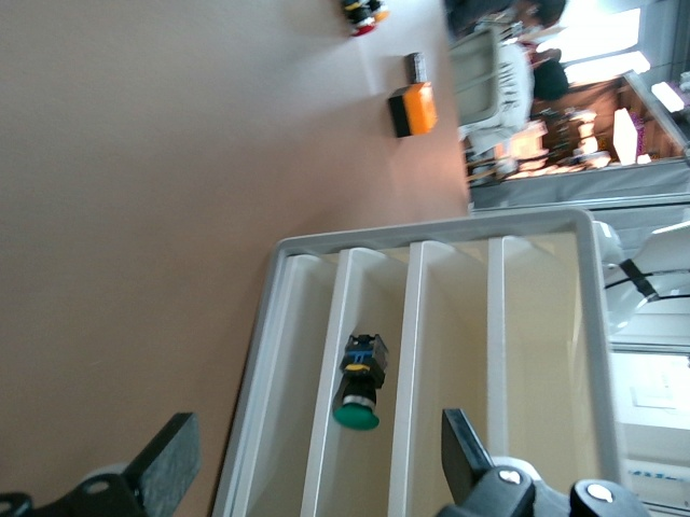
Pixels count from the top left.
So if I just push forward from here, do I pass within 3 cm of the button?
a) Yes
b) No
b

What depth would a depth sensor at the camera report for the button?
a) 19.7 cm
b) 35.1 cm
b

